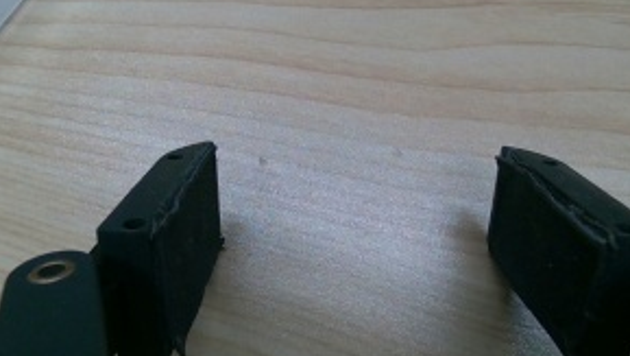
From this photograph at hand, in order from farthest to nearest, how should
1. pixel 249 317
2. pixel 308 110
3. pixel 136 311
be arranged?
1. pixel 308 110
2. pixel 249 317
3. pixel 136 311

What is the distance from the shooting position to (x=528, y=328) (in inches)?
3.94

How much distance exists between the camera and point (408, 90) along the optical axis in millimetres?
128

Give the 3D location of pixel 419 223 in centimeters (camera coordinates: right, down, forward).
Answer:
(2.4, 1.1, 11.1)

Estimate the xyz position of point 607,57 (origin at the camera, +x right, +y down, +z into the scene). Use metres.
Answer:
(0.084, -0.034, 0.134)

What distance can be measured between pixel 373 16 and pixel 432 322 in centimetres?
8.8

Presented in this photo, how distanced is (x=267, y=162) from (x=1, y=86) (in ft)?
0.252

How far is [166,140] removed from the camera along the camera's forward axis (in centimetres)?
12.0

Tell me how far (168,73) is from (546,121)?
102 millimetres

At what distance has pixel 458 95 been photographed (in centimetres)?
12.7

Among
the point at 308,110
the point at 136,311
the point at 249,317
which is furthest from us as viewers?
the point at 308,110

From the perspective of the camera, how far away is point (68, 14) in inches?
5.50

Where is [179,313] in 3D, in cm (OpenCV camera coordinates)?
(-2.0, 2.0, 7.2)

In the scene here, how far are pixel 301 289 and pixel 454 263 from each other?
0.035 m

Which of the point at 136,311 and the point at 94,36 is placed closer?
the point at 136,311

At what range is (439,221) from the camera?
11.1 cm

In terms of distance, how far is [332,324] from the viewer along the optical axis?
10.0 centimetres

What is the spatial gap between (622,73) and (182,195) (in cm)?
12.6

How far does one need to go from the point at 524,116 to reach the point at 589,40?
37 millimetres

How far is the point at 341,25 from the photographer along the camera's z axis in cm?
13.9

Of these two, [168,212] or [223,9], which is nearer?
[168,212]

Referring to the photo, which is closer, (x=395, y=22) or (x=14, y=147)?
(x=14, y=147)

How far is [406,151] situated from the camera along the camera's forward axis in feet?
0.391
